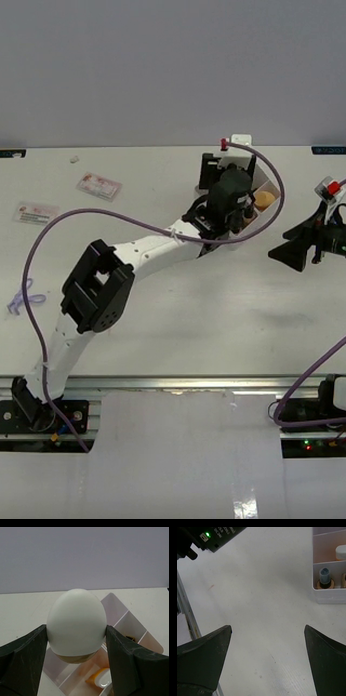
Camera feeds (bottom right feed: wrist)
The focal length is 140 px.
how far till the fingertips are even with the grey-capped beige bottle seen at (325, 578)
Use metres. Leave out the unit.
0.130
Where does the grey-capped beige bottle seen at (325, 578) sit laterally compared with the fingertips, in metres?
right by 0.101
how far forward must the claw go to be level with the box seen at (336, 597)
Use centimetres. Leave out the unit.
12.7
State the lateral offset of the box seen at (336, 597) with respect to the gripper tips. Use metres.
right by 0.139
